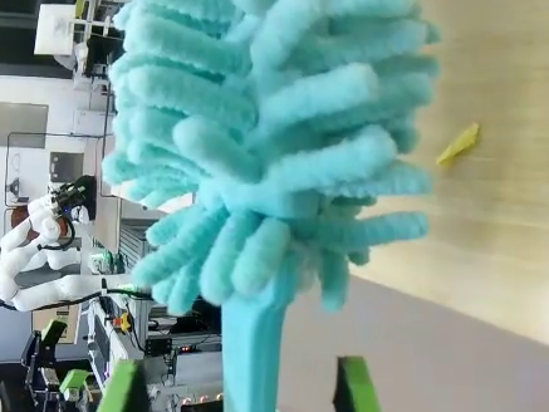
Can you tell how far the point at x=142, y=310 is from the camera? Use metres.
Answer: 2.23 m
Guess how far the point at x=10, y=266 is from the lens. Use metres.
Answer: 1.95 m
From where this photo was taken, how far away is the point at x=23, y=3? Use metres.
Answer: 5.26 m
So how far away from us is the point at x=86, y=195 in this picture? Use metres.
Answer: 2.43 m
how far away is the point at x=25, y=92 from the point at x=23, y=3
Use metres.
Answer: 1.32 m
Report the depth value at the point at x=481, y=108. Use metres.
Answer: 0.17 m
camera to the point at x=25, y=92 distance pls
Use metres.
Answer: 5.51 m
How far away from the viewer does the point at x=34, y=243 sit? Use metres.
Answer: 2.13 m
